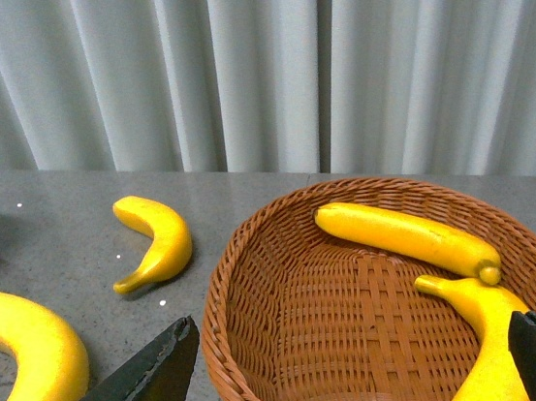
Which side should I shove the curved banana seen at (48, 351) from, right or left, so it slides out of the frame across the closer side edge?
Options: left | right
right
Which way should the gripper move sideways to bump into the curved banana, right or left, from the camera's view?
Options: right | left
left
